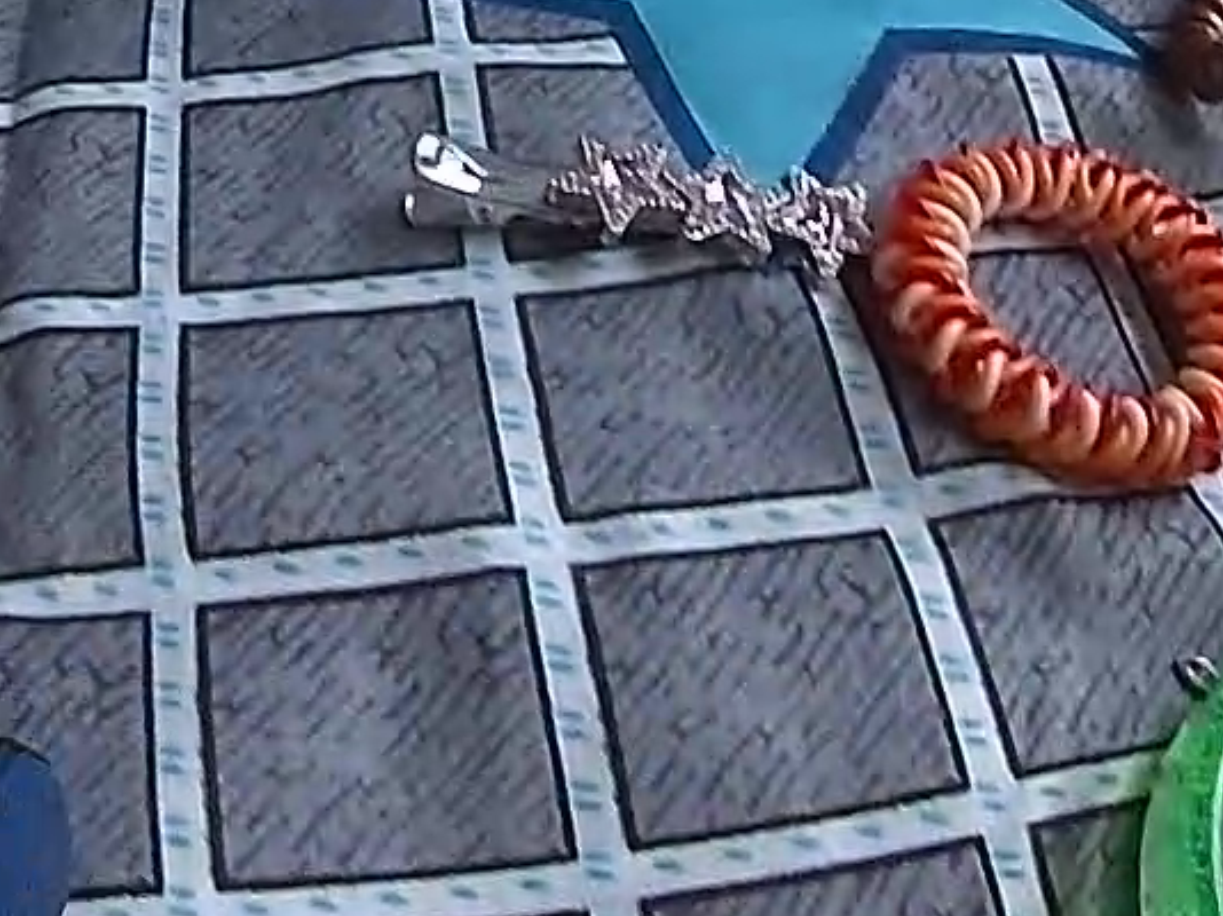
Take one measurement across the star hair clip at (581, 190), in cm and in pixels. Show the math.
Actual size ≈ 6.2 cm
Edges: (411, 171), (866, 224)
Apparent size = √((866 − 411)² + (224 − 171)²) = 458 px
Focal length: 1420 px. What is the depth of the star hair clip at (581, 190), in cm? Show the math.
Distance from the camera = focal length × actual size / apparent size = 1420 × 6.2 / 458 = 19.2 cm
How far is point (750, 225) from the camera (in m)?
0.184
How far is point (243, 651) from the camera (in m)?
0.150
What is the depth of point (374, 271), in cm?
18.2
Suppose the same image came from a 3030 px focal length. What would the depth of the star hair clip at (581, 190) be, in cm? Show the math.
Distance from the camera = focal length × actual size / apparent size = 3030 × 6.2 / 458 = 41.0 cm
